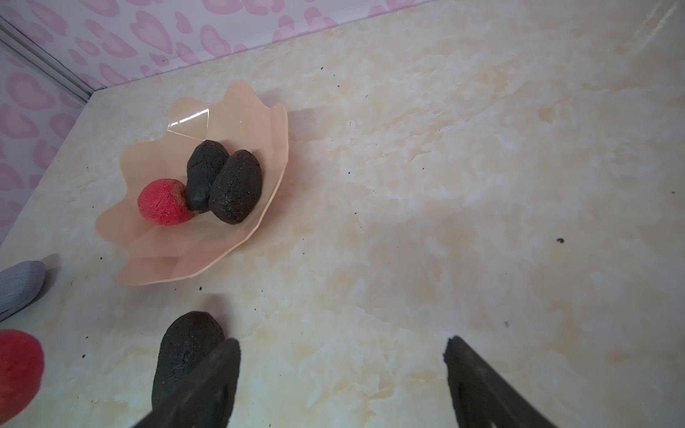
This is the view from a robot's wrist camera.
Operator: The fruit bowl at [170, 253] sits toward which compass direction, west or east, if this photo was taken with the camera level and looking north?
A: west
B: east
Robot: A
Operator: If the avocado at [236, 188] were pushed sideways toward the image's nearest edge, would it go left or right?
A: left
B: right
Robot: A
